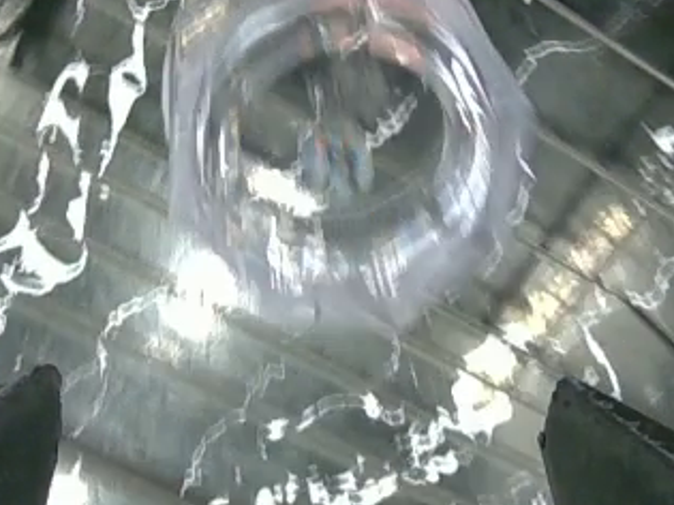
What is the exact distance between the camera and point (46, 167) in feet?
0.86

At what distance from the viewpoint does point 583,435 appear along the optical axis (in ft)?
0.42

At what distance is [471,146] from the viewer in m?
0.15

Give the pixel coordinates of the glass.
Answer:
(345, 148)

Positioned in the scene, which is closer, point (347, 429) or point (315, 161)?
point (315, 161)

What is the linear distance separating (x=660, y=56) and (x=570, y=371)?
11.1 cm

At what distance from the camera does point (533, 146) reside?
0.27 m

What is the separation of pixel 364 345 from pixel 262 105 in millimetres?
156

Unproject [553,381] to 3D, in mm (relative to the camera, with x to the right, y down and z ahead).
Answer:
(77, 46, 301)

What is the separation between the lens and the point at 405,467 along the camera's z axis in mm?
312

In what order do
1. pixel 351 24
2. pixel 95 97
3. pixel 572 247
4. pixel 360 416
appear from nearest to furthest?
pixel 351 24, pixel 95 97, pixel 572 247, pixel 360 416

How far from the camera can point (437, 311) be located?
288mm

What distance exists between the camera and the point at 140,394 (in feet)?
0.97

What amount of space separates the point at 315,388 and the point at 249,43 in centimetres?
17.4

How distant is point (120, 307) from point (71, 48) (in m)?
0.09

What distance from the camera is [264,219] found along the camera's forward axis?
6.11 inches

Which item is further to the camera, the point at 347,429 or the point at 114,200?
the point at 347,429

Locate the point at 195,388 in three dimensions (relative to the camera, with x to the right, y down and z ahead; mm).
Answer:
(-50, 48, 295)
